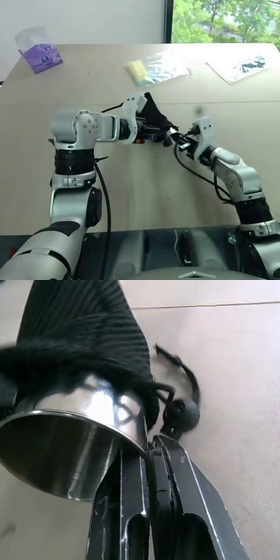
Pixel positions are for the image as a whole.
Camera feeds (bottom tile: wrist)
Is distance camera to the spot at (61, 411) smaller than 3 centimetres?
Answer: no
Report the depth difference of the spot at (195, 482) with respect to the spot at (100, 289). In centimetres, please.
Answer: -4.6 centimetres
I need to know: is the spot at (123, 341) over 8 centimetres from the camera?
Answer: yes
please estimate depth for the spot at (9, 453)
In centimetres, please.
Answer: 8.4 centimetres
